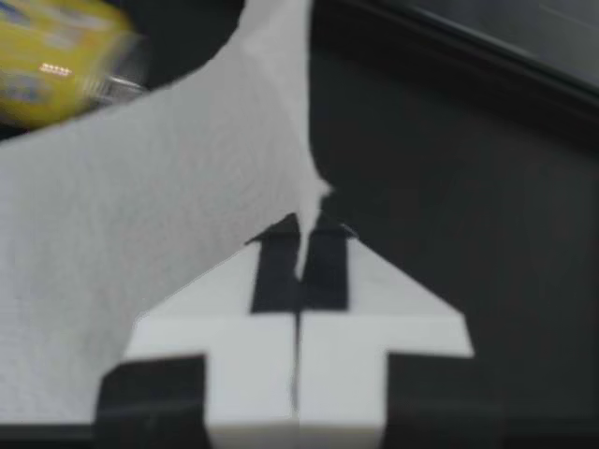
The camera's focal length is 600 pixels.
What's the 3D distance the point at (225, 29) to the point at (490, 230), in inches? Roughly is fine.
8 inches
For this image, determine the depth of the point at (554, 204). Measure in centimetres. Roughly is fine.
35 centimetres
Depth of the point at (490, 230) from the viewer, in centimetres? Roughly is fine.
33 centimetres
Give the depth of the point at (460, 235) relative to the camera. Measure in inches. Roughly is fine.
13 inches
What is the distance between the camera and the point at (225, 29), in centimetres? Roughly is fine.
38 centimetres
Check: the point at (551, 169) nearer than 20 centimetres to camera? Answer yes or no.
no
